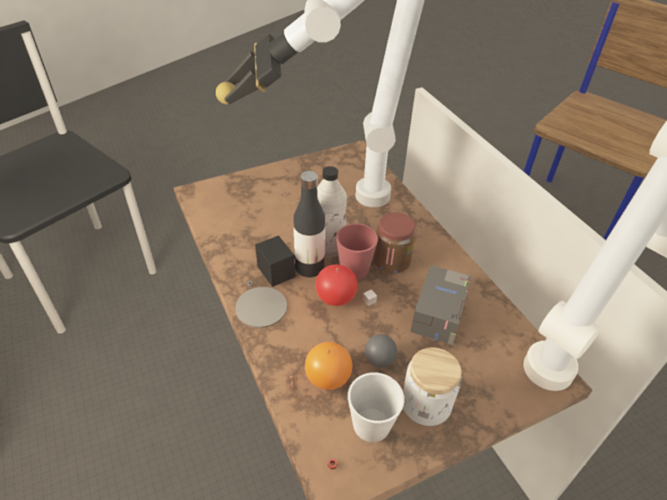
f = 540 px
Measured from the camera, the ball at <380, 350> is 36.0 in away.
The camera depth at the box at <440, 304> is 38.3 in.
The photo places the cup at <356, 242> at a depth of 43.5 in.
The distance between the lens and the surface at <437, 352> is 33.3 in.
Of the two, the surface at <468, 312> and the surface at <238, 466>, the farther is the surface at <238, 466>.
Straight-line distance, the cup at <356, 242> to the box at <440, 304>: 8.9 in.
